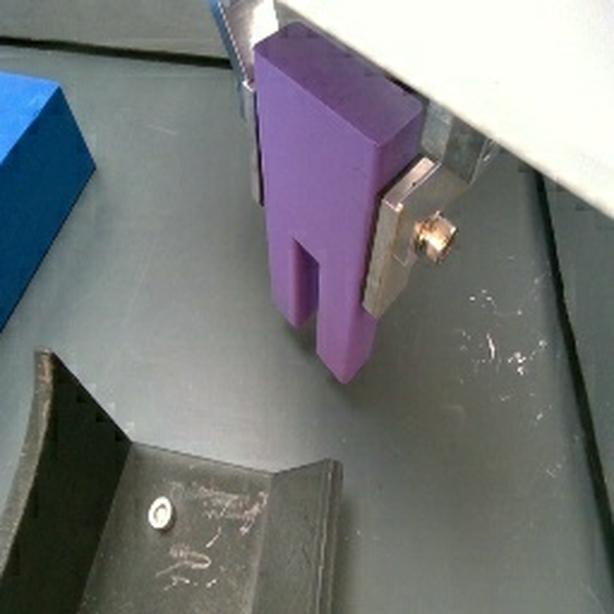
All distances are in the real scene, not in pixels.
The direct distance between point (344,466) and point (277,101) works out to 13 cm.
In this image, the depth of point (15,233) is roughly 22 cm.
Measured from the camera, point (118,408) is 20 cm away.
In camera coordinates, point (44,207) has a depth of 23 cm.
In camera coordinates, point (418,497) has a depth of 17 cm.
